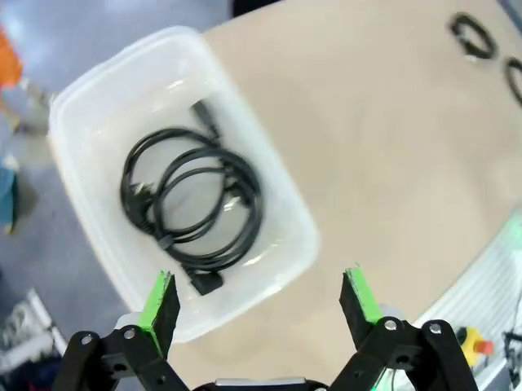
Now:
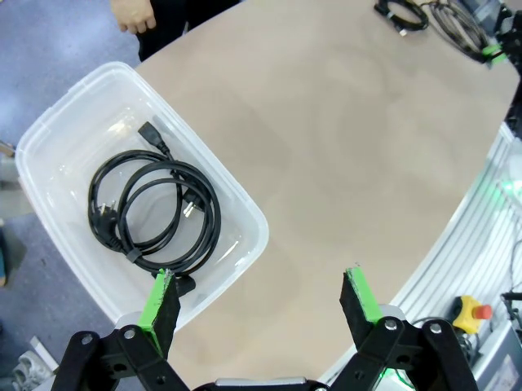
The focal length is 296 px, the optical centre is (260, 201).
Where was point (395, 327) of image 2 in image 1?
on the gripper
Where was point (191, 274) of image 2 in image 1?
[220, 272]
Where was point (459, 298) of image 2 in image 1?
[465, 329]
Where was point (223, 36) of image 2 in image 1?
[291, 22]
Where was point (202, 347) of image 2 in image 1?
[219, 343]
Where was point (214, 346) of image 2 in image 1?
[230, 344]
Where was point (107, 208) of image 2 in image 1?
[143, 188]
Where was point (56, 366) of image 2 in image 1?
[49, 320]
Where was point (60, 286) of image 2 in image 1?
[67, 241]
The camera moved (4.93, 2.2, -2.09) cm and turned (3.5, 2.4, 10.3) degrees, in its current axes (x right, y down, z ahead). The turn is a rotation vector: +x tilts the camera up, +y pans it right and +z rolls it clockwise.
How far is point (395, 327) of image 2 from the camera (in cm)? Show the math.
Same point in image 1: it moves with the camera, so can't triangulate
Depth ≈ 9.4 cm
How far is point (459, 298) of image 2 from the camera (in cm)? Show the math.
Same point in image 1: (465, 329)
Lens distortion: too large to triangulate
Depth ≈ 59.9 cm
